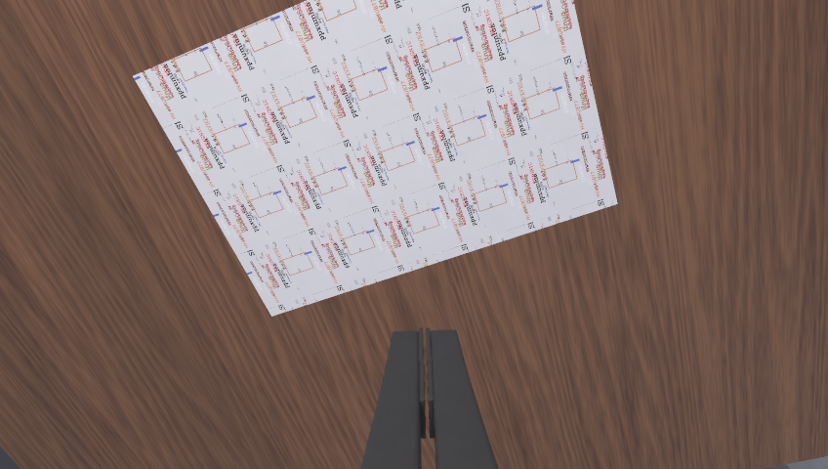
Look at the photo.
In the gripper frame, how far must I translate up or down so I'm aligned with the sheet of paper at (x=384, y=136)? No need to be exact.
up 0.01 m
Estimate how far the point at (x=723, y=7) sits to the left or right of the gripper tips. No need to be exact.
right 0.20 m
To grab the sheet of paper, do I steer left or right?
left
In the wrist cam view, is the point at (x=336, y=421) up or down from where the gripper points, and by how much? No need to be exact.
down 0.26 m
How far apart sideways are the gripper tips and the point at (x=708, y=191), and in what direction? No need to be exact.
right 0.22 m
